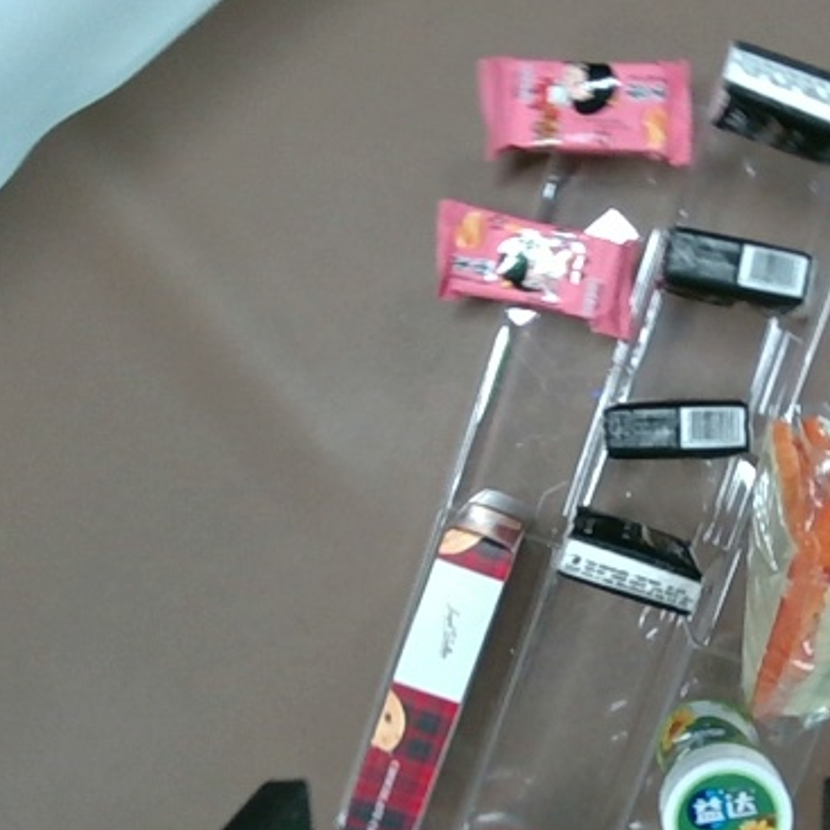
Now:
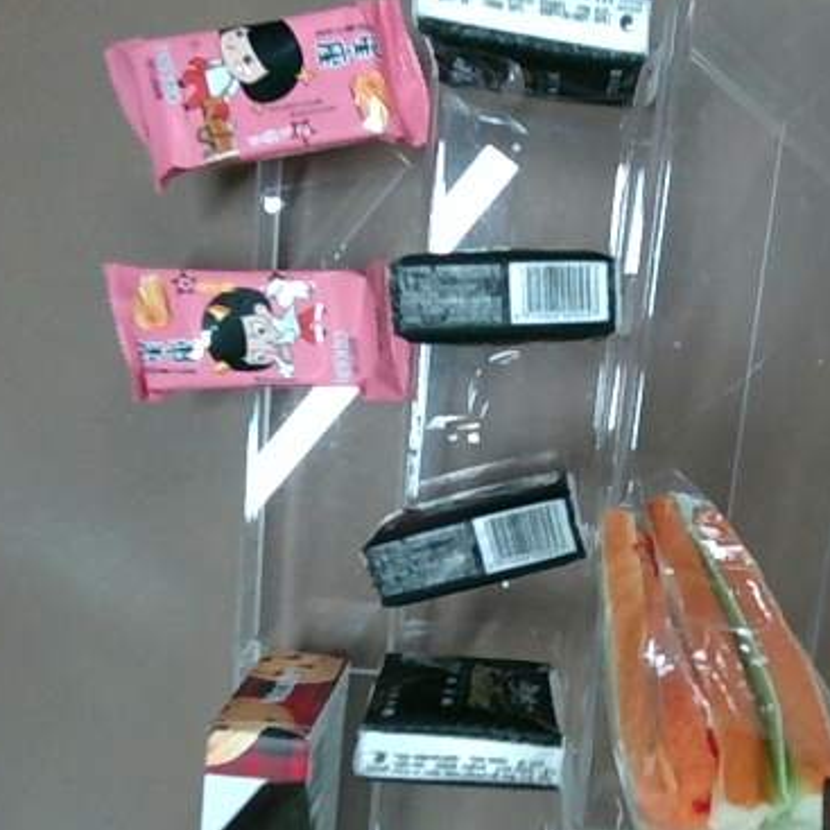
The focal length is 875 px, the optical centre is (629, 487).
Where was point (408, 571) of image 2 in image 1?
[630, 433]
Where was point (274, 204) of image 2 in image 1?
[550, 187]
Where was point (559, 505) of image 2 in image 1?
[740, 411]
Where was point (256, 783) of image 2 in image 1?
[471, 574]
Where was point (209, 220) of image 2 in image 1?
[501, 188]
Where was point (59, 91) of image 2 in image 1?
[423, 80]
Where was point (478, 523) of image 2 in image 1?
[683, 412]
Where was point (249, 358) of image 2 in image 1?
[526, 282]
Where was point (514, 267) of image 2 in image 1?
[747, 249]
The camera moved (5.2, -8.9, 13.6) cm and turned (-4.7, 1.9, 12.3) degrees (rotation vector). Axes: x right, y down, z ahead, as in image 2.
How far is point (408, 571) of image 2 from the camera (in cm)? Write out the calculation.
Same point in image 1: (630, 433)
Lens distortion: small
With the camera's turn undone = (630, 433) rotated by (4.7, -1.9, -12.3) degrees = (582, 365)
Disparity in y = 365 - 571 = -206 px
Pixels from centre = 365 - 487 = -122 px
Depth = (focal length * move down - pixels from centre * move ahead) / disparity = (875 * (-8.9) - (-122) * 13.6) / (-206) = (-7787.5 - (-1659.2)) / (-206) = -6128.3 / (-206) = 29.7 cm
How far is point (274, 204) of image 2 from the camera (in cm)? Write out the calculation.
Same point in image 1: (550, 187)
Lens distortion: small
With the camera's turn undone = (550, 187) rotated by (4.7, -1.9, -12.3) degrees = (446, 131)
Disparity in x = 446 - 274 = 172 px
Pixels from centre = 446 - 629 = -183 px
Depth = (focal length * move right - pixels from centre * move ahead) / disparity = (875 * 5.2 - (-183) * 13.6) / 172 = (4550 - (-2488.8)) / 172 = 7038.8 / 172 = 40.9 cm
